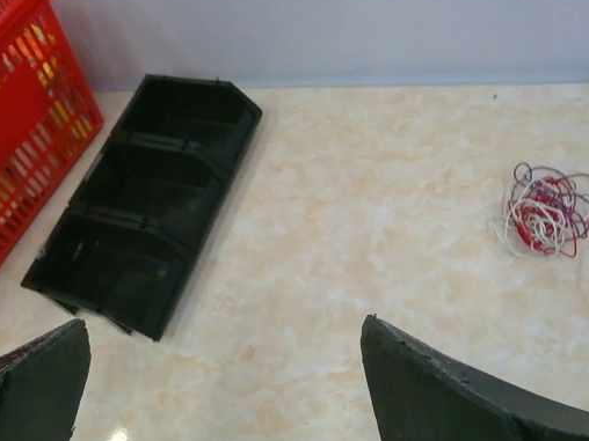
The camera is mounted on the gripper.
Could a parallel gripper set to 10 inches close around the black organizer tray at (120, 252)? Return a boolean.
True
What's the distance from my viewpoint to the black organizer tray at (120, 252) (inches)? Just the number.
24.8
